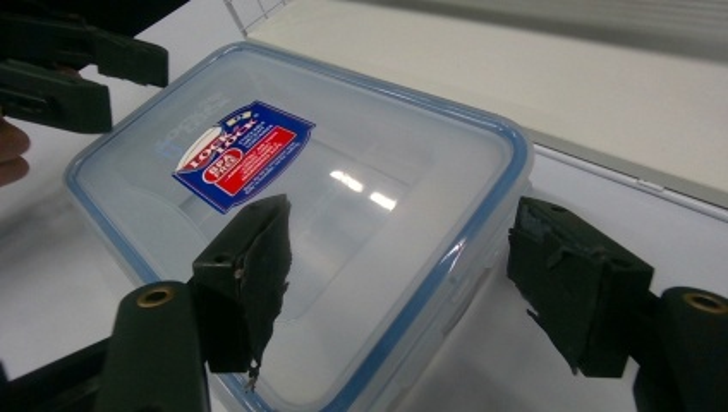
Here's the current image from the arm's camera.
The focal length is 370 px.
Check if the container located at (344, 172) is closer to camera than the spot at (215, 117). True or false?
True.
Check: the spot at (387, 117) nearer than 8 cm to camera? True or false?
False.
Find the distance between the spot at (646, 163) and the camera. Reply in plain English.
Maybe 17.0 cm.
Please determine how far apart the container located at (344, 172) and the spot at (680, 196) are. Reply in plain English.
Just about 15.3 cm.
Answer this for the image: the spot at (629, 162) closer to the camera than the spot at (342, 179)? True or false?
False.
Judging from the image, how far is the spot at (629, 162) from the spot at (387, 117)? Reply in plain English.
About 12.0 cm apart.
